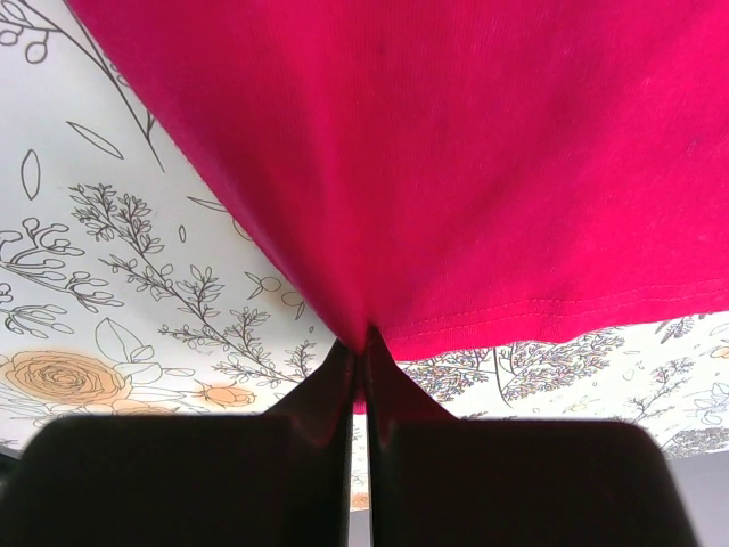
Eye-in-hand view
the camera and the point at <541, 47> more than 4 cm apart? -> Yes
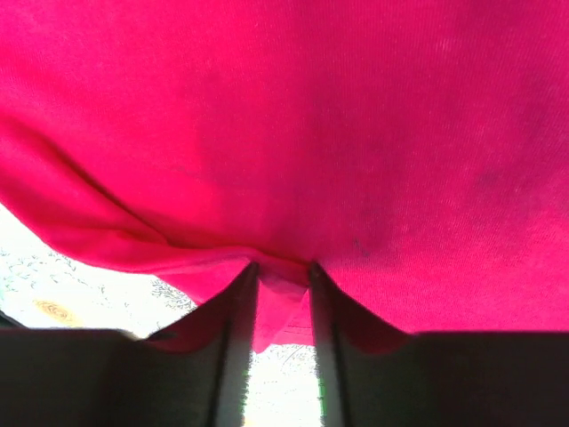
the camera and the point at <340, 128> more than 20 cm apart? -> No
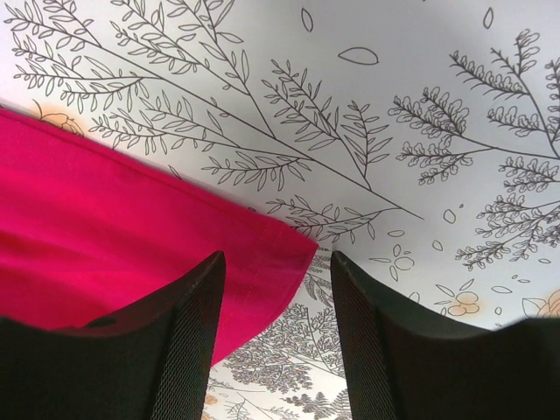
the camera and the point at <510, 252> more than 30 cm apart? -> No
